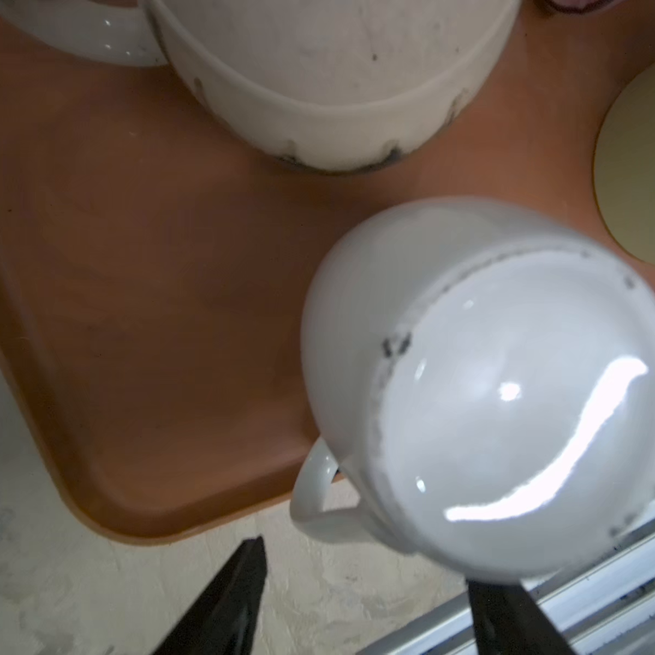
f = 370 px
For an arm entering from the left edge of the camera's view, which of the white mug at (x=490, y=344) or the cream mug at (x=334, y=80) is first in line?
the cream mug

With image rows numbered from the top starting at zero, is the row number of the white mug at (x=490, y=344) larger than that of the cream mug at (x=334, y=80)?
yes

Someone behind the camera is looking at the white mug at (x=490, y=344). Which way should they turn their head to see the cream mug at (x=334, y=80), right or left?
left

Does dragging the orange tray at (x=137, y=242) leftward take it away from the middle of the image?
yes

